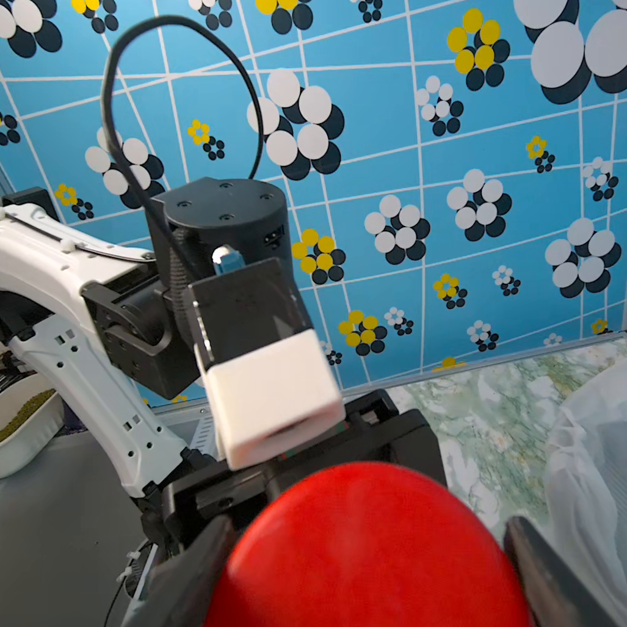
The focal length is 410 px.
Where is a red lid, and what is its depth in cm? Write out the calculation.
Location: (369, 583)
Edges: (224, 572), (514, 572)
Apparent size = 514 - 224 = 290 px
Physical size ≈ 5.5 cm
Distance = focal length × physical size / apparent size = 410 × 5.5 / 290 = 7.8 cm
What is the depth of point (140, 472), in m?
0.437
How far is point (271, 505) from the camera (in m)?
0.085
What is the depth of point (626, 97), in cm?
61.2
